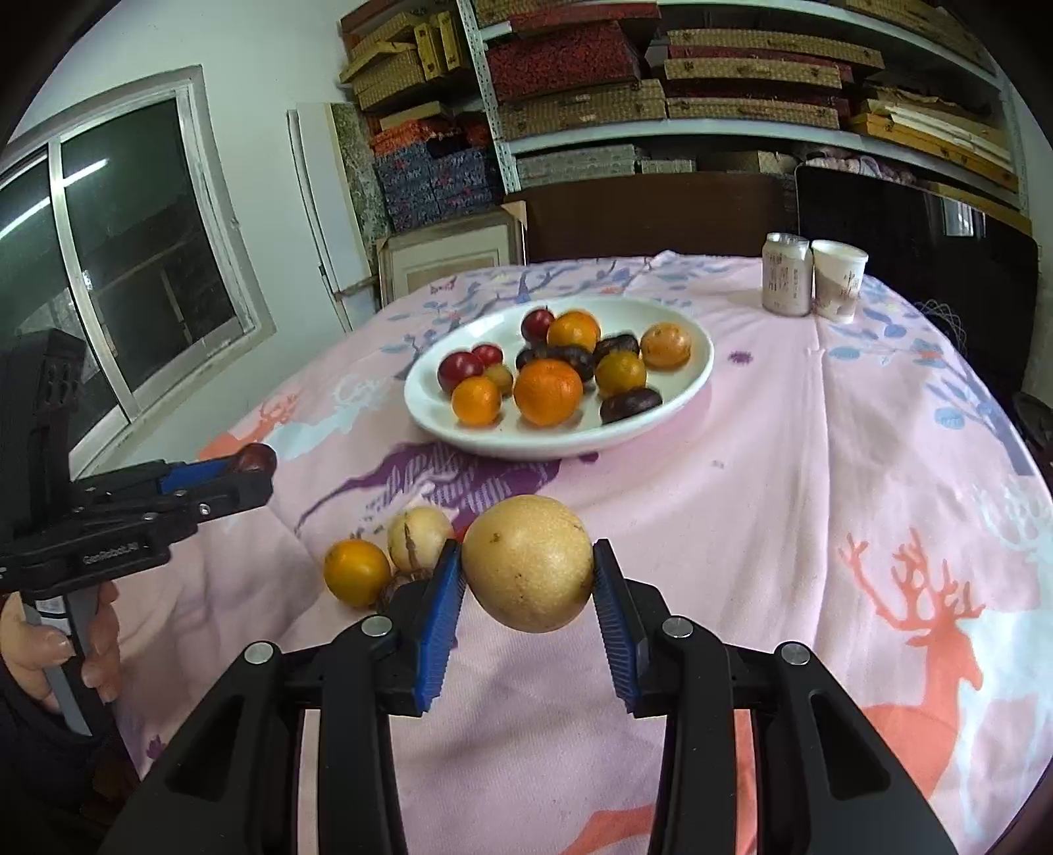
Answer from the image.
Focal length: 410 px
Operator: To get the yellow-tan fruit at 526,572 over to the pale striped fruit at 417,537, would it have to move closer to the camera or farther from the camera?
Robot: Farther.
Operator: Can you tell me if the yellow-tan fruit at 526,572 is narrow enough for a gripper that opens to 3 inches?
Robot: Yes.
